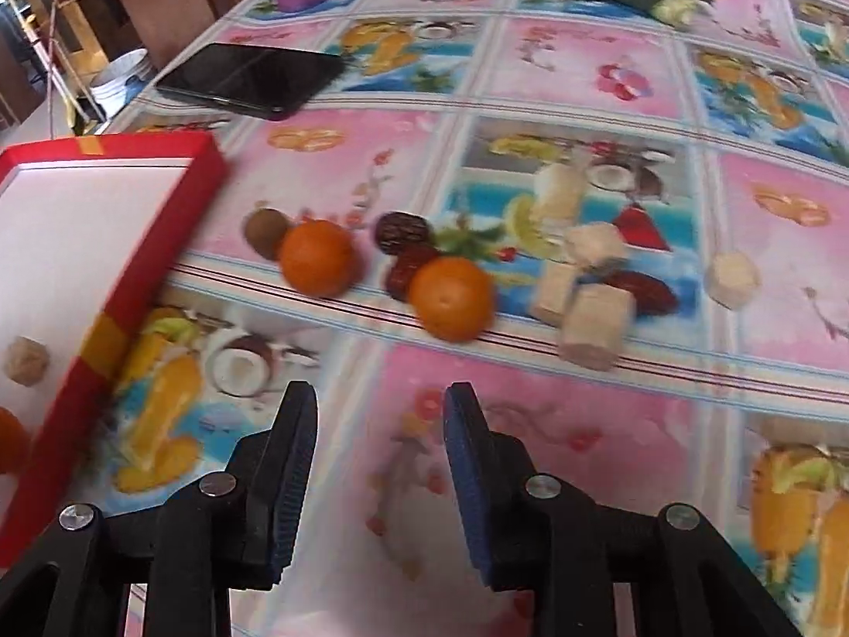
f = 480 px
Query: A person faces the camera. To push the black phone at (268, 83) toward the orange at (453, 292), which way should they slide it, their left or right?
Result: left
Query: Should a gripper that must stay clear of the orange at (453, 292) avoid moving left from the rounded beige crumbly ball at (27, 358), as seen by the camera?
Result: no
Query: A hand reaching in from which edge of the photo is more likely to knock the black phone at (268, 83), left or right?
Result: left
